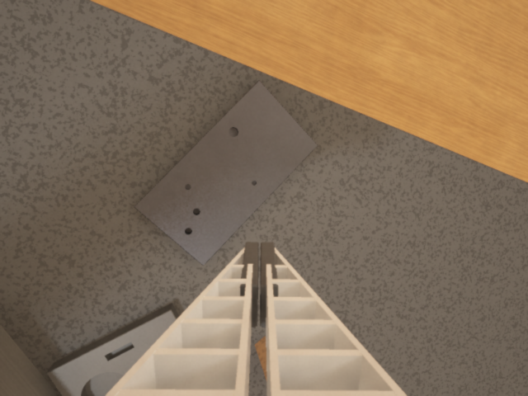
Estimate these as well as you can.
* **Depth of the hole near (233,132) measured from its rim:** 5 mm
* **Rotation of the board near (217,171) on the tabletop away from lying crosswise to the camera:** 45 degrees
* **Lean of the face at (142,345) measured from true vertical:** 90 degrees
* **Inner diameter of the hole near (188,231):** 6 mm
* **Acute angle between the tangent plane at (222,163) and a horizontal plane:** 0 degrees
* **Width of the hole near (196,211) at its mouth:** 6 mm
